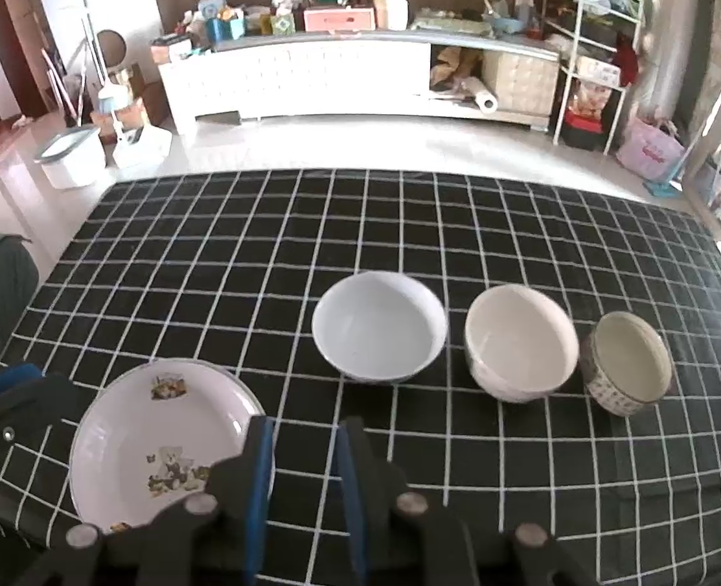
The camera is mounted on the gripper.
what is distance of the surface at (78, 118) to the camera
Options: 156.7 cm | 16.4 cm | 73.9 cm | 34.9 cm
156.7 cm
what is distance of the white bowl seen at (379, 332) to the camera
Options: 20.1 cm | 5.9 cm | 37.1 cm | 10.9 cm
37.1 cm
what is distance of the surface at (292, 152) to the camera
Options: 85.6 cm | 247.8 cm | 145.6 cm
145.6 cm
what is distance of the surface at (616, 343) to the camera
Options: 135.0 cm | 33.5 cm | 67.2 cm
33.5 cm
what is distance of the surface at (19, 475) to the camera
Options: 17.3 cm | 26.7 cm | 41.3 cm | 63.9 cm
26.7 cm
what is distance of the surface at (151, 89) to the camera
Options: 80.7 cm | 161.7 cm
161.7 cm
